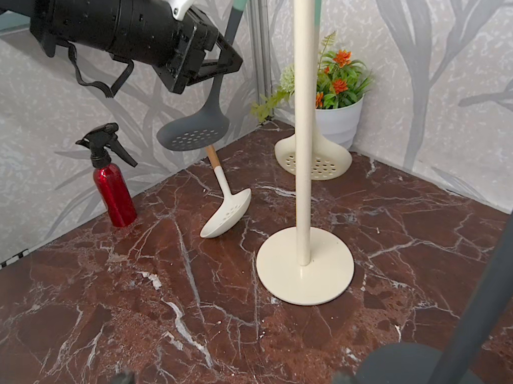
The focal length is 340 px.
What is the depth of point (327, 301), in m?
0.45
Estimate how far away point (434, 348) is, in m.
0.39
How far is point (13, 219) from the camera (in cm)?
65.8
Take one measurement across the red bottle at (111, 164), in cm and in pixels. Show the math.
Actual span ≈ 17.4 cm
Opposite edges: (96, 128), (135, 218)
Span in the image = √((135 − 96)² + (218 − 128)²) = 98 px
